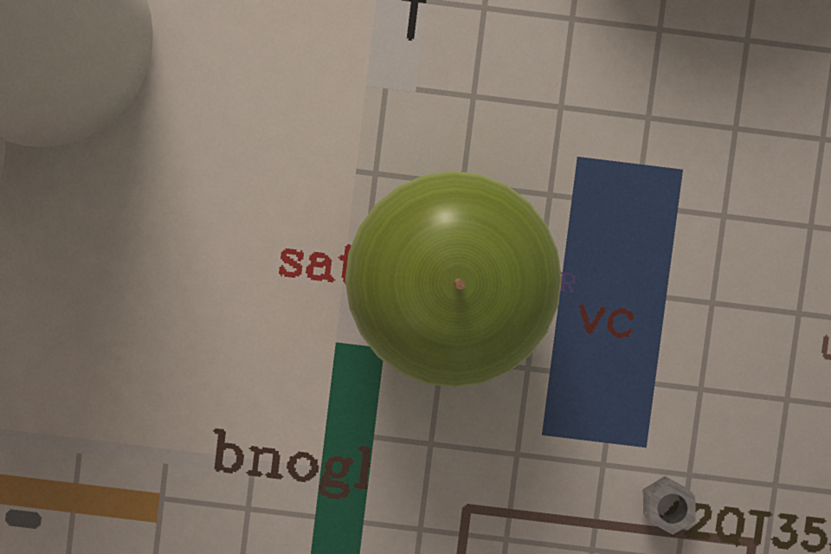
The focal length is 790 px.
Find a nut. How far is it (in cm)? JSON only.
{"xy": [676, 518], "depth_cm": 28.2}
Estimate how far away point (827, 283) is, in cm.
28.4
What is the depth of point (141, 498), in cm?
28.6
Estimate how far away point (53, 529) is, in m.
0.286
